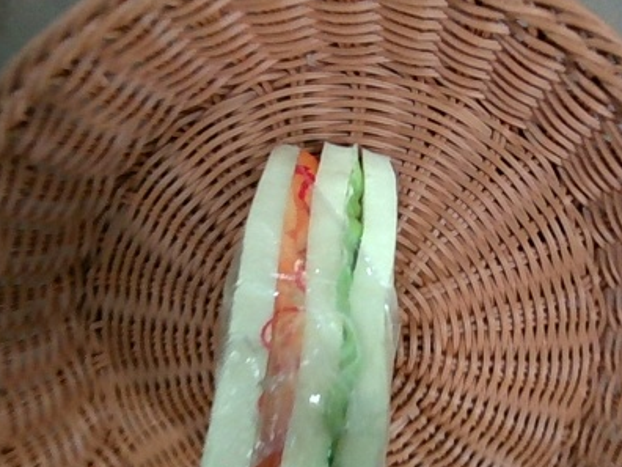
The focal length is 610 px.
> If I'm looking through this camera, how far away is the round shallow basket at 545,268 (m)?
0.23 m
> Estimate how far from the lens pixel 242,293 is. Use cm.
19 cm
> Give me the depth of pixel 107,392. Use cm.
26 cm
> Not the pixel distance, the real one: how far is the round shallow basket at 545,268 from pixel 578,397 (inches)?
2 in
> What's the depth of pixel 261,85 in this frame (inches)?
10 in
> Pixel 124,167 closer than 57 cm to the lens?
Yes
